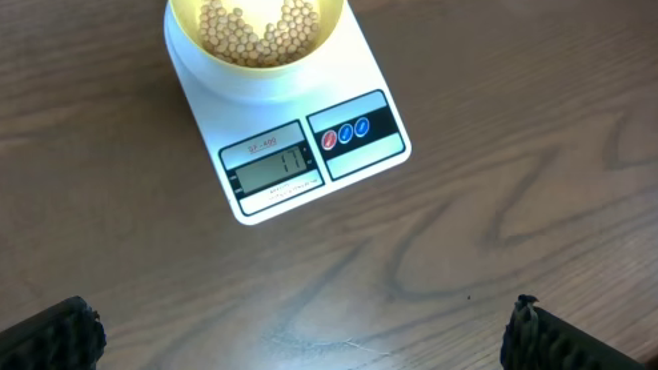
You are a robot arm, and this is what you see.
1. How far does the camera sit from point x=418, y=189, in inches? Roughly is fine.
That's 14 inches.
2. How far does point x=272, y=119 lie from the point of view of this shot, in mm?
Maybe 332 millimeters.
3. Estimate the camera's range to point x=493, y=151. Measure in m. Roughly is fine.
0.38 meters from the camera.
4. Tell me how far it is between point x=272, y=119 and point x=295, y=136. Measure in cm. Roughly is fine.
Best guess: 2 centimeters.
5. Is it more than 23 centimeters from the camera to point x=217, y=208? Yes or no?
Yes
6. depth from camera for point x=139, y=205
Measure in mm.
It's roughly 327 millimeters from the lens.
